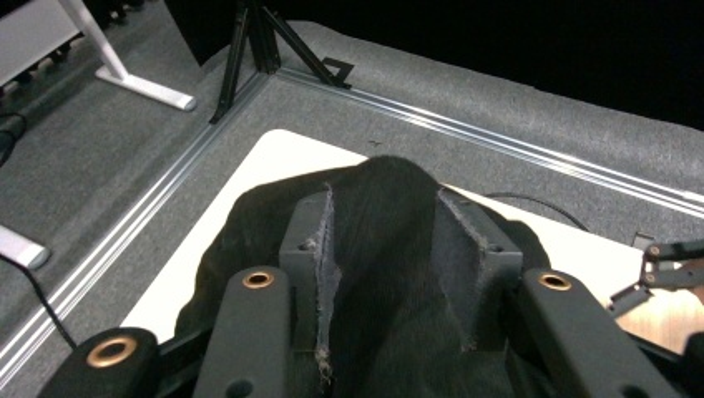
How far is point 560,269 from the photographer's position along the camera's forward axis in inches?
15.85

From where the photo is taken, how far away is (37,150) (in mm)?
1357

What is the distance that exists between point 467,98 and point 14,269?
1679 millimetres

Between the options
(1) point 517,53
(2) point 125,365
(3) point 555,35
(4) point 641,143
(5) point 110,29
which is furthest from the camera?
(5) point 110,29

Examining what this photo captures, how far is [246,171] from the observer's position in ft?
1.526

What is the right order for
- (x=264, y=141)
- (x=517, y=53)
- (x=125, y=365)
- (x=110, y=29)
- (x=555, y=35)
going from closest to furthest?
(x=125, y=365), (x=264, y=141), (x=555, y=35), (x=517, y=53), (x=110, y=29)

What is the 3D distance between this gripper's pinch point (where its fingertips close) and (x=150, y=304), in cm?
37.5

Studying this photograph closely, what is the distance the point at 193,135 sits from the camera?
1389 mm

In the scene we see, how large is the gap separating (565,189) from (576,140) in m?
0.250

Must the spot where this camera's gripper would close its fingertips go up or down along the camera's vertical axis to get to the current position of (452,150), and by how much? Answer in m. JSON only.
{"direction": "up", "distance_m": 0.191}

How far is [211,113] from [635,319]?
4.777ft

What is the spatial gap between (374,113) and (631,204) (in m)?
0.951

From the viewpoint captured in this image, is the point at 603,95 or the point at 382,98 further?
the point at 382,98

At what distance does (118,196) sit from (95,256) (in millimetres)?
223

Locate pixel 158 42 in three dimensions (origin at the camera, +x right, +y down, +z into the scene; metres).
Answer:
(-0.923, -0.749, 1.704)

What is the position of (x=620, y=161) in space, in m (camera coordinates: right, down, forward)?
(0.966, -0.136, 1.290)

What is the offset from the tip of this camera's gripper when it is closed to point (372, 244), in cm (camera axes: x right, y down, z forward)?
(-0.1, 1.2, 4.4)

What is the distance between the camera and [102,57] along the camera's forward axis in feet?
4.688

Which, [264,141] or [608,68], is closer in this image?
[264,141]

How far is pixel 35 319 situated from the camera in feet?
3.337

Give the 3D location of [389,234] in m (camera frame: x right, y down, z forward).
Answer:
(0.016, 0.016, 0.159)

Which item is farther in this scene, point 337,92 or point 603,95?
point 337,92

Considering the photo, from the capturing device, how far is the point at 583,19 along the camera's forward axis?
1010mm

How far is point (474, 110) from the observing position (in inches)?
56.71

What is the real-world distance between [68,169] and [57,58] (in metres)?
0.695

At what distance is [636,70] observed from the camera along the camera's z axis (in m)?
1.067

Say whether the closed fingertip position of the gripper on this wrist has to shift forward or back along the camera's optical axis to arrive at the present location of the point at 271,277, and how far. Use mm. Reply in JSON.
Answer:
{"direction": "back", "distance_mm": 45}
